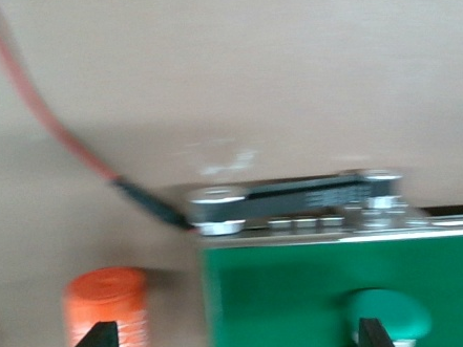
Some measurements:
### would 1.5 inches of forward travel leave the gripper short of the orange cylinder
Yep.

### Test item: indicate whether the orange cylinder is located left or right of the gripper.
left

